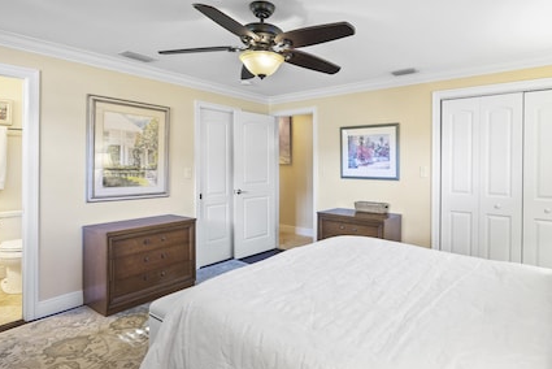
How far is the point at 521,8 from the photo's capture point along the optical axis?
2.06 meters

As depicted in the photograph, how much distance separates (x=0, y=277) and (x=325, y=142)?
4.02m

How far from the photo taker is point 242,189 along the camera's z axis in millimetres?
4781

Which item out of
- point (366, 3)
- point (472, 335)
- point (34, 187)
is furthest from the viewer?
point (34, 187)

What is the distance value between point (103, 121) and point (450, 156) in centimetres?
353

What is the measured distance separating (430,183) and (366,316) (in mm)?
2768

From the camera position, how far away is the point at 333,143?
179 inches

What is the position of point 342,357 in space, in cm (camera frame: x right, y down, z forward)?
(21, 53, 107)

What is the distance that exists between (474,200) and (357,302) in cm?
259

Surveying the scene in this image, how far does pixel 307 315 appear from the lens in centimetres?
137

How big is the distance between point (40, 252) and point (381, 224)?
3.11 meters

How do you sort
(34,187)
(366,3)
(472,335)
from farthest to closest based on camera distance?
(34,187), (366,3), (472,335)

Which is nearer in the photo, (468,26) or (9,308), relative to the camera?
(468,26)

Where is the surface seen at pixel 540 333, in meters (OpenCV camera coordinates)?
(0.92, 0.52, 1.12)

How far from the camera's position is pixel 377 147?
410 centimetres

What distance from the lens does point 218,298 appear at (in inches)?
60.7

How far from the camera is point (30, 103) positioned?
312 centimetres

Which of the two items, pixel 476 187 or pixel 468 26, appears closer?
pixel 468 26

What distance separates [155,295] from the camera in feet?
11.5

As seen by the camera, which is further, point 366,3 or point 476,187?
point 476,187

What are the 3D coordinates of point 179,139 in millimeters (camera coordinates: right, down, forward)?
(-1066, -520, 4123)

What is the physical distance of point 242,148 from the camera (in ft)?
15.6

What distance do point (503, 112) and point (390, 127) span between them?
1.19 m
